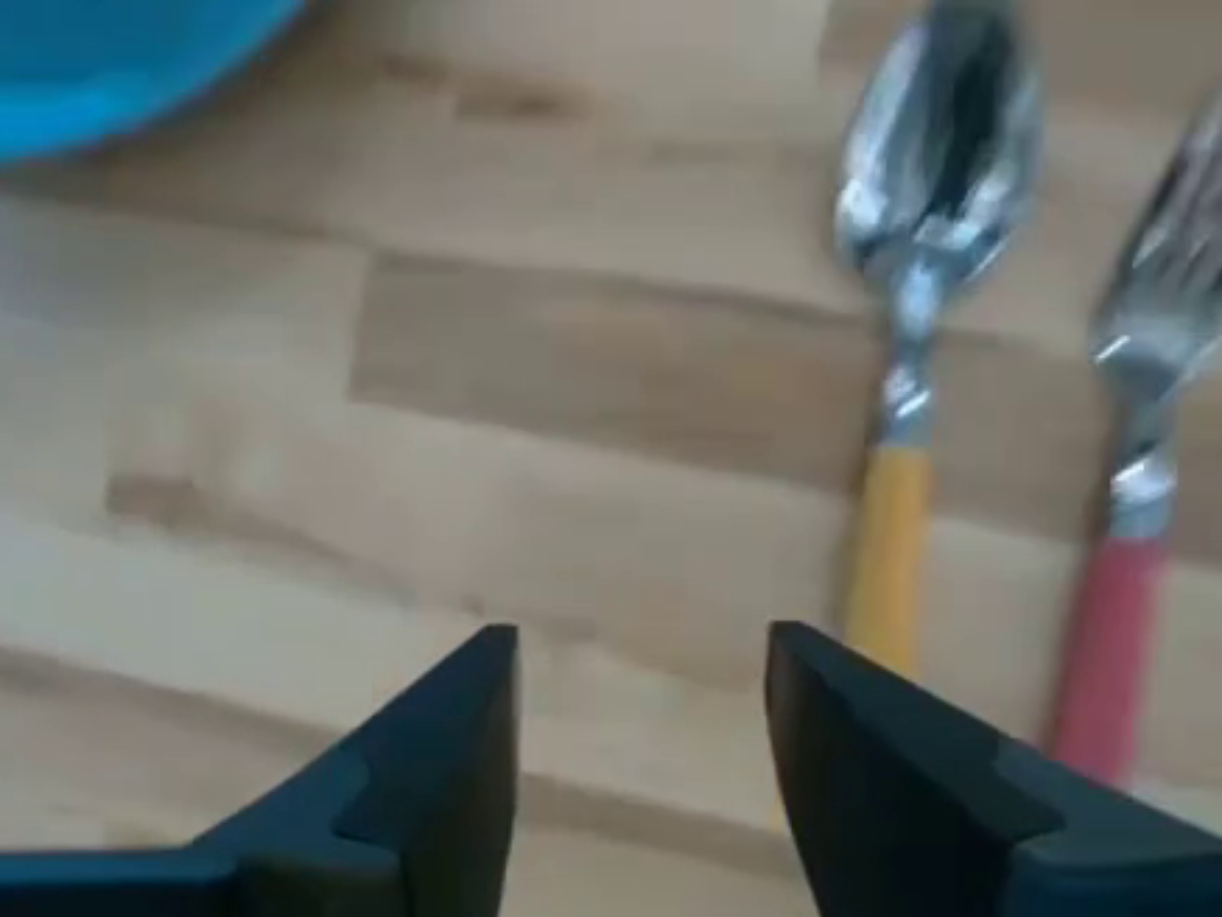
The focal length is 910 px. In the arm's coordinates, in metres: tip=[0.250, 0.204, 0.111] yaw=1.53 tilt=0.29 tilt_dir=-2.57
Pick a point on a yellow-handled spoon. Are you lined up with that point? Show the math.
Yellow-handled spoon: pixel (907, 334)
Where the gripper would land: (688, 520)
Offset right in the image: about 0.051 m
Offset up in the image: about 0.047 m
Image right, in the arm's axes = (cos(yaw), sin(yaw)) = (cos(1.53), sin(1.53)) = (0.041, 0.999)
Image up, in the arm's axes = (-sin(yaw), cos(yaw)) = (-0.999, 0.041)
Move = offset right * image right + offset up * image up = 0.051 * (0.041, 0.999) + 0.047 * (-0.999, 0.041) = (-0.045, 0.053) m
New position = tip + move = (0.250, 0.204) + (-0.045, 0.053) = (0.205, 0.257) m
Distance to move = sqrt((-0.045)^2 + 0.053^2) = 0.070 m
Lined up (within 0.02 m)? 0.070 >= 0.02, so no
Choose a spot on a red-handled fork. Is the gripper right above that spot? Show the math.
Red-handled fork: pixel (1133, 445)
Where the gripper would land: (688, 520)
Offset right in the image: about 0.104 m
Offset up in the image: about 0.020 m
Image right, in the arm's axes = (cos(yaw), sin(yaw)) = (cos(1.53), sin(1.53)) = (0.041, 0.999)
Image up, in the arm's axes = (-sin(yaw), cos(yaw)) = (-0.999, 0.041)
Move = offset right * image right + offset up * image up = 0.104 * (0.041, 0.999) + 0.020 * (-0.999, 0.041) = (-0.016, 0.105) m
New position = tip + move = (0.250, 0.204) + (-0.016, 0.105) = (0.234, 0.309) m
Distance to move = sqrt((-0.016)^2 + 0.105^2) = 0.106 m
Lined up (within 0.02 m)? 0.106 >= 0.02, so no
